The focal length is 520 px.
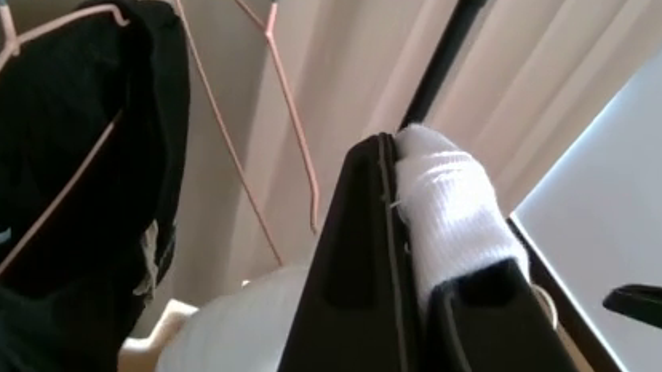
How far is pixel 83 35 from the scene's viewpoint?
40.8 centimetres

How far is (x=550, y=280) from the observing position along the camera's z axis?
1.654 m

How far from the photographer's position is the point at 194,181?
0.853 metres

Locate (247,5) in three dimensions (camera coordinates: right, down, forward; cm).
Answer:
(-9.8, -21.4, 61.7)

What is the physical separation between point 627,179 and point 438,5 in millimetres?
936

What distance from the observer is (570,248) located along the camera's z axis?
5.132 feet

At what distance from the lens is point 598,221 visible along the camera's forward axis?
1452mm

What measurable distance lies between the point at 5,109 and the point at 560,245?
1.563m

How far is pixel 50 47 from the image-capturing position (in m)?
0.385

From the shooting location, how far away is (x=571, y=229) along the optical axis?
5.066 ft

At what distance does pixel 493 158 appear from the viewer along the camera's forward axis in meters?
1.095

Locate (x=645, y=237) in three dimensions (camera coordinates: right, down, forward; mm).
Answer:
(830, 135, 1330)

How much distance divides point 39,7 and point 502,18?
1.981 ft

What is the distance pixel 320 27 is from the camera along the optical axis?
673mm

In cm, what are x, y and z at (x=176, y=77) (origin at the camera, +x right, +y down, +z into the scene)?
(-13.9, -9.9, 47.9)
